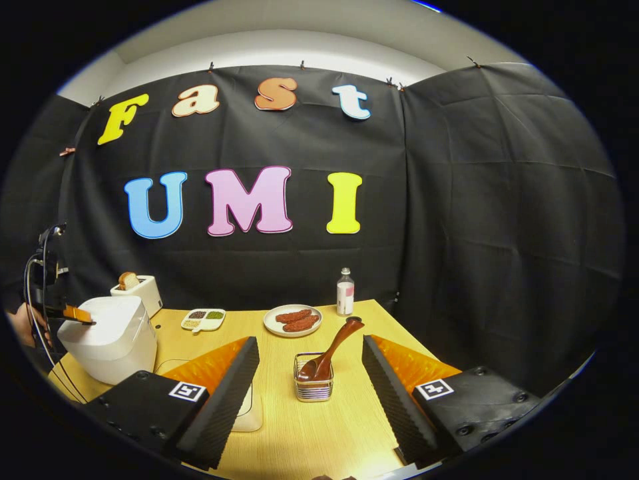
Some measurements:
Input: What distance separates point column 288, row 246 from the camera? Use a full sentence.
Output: Seen from the camera, point column 288, row 246 lies at a depth of 90 cm.
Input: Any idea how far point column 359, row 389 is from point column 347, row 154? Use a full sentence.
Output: In the real scene, point column 359, row 389 and point column 347, row 154 are separated by 103 cm, point to point.
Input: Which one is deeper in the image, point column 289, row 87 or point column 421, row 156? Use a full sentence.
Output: Out of point column 421, row 156 and point column 289, row 87, the one further from the camera is point column 421, row 156.
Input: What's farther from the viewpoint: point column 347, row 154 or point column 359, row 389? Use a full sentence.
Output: Between point column 347, row 154 and point column 359, row 389, the greater distance from the camera belongs to point column 347, row 154.
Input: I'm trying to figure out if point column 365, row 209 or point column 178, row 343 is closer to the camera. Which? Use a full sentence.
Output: Between point column 365, row 209 and point column 178, row 343, the lens is nearest to point column 178, row 343.
